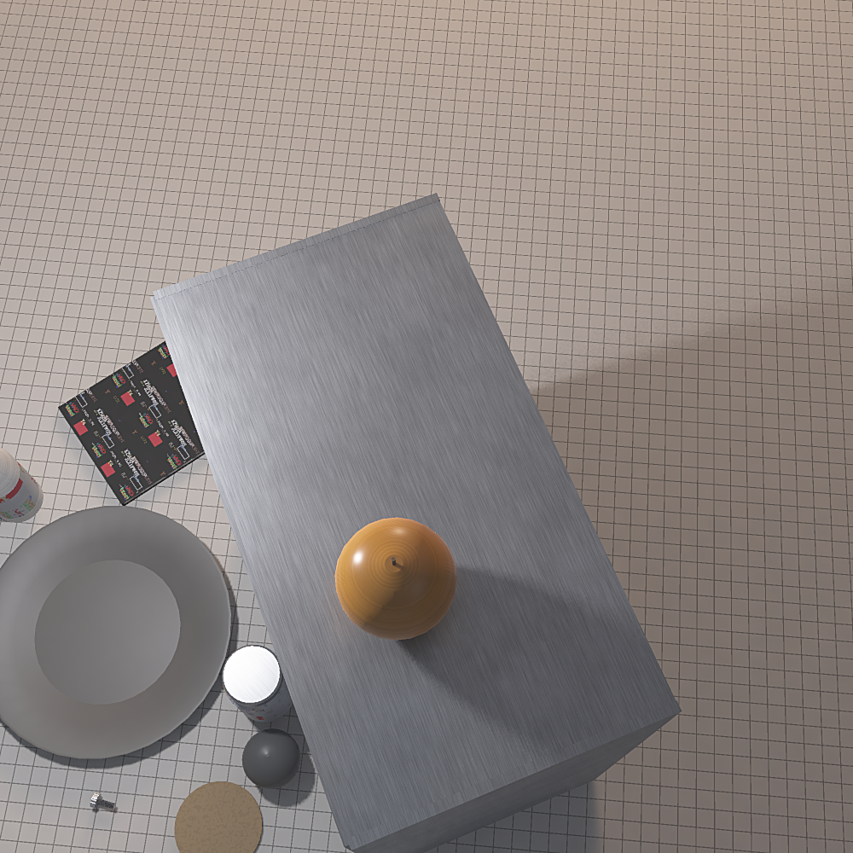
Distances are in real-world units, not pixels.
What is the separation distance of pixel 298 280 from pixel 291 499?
0.551ft

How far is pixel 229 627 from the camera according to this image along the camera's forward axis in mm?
1211

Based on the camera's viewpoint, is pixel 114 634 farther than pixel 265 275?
Yes

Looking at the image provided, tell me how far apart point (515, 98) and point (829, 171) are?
0.392 m

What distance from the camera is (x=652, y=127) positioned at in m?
1.457

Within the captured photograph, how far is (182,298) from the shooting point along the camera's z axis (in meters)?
0.858

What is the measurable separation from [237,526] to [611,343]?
0.669 metres

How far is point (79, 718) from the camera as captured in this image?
119.0 cm

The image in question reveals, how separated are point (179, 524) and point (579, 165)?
25.20 inches

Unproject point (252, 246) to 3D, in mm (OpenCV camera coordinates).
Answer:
(-206, -213, 1401)

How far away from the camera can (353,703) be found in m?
0.750

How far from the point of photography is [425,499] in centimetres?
80.0

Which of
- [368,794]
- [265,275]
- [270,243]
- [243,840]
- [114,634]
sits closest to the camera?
[368,794]

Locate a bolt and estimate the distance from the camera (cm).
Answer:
(101, 802), 115.9 cm

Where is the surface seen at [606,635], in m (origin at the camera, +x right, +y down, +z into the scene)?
(0.116, 0.135, 0.764)

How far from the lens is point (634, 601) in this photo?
123.7 centimetres

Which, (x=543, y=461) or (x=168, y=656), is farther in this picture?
(x=168, y=656)

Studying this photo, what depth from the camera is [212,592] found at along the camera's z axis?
122.9 centimetres

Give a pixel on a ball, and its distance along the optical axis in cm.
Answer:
(271,758), 112.7 cm
